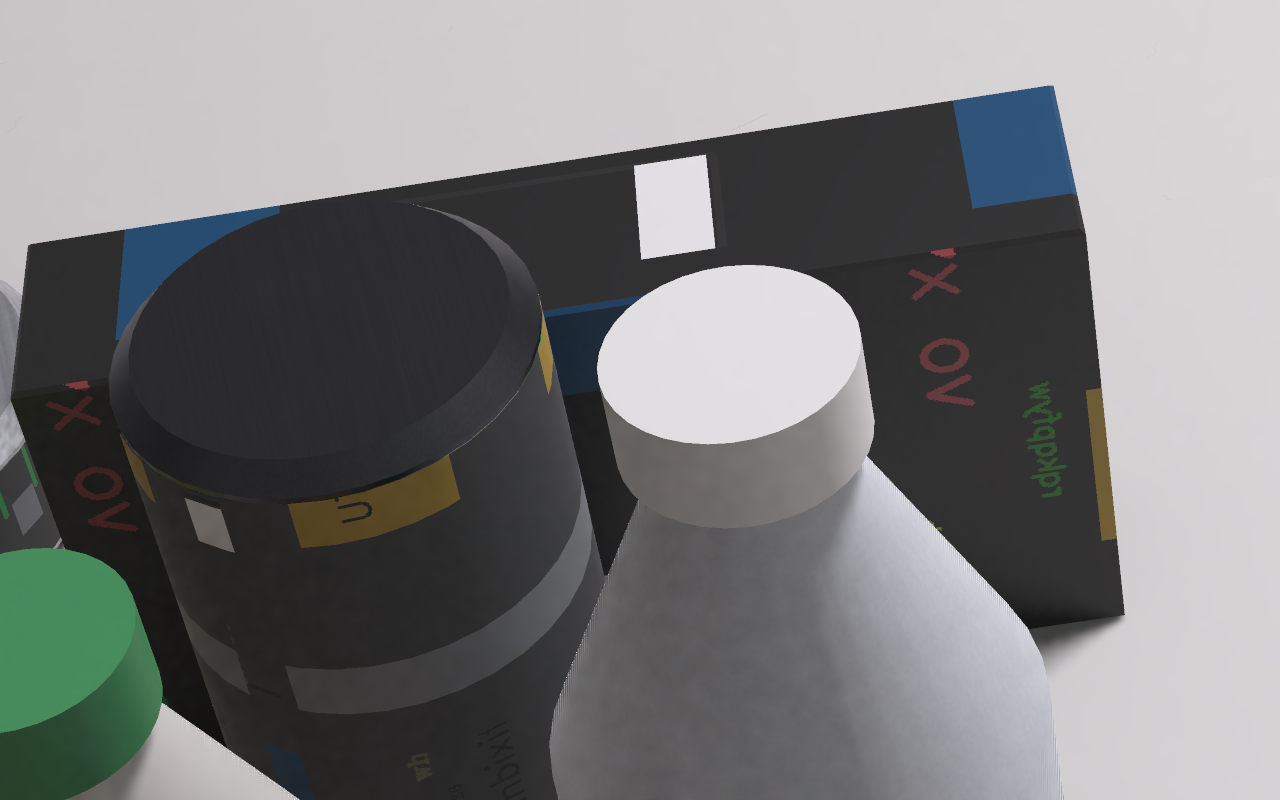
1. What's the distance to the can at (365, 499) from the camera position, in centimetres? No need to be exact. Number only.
54
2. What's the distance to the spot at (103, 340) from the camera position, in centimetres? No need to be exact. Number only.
62
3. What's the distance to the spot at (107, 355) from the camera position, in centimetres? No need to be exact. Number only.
61
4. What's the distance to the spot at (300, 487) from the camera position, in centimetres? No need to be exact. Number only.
54
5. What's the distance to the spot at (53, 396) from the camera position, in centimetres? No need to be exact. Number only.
61
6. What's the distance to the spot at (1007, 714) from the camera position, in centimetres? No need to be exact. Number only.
45
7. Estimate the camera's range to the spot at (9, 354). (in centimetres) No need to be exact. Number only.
70
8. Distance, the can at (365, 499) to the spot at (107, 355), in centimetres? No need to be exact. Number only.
9
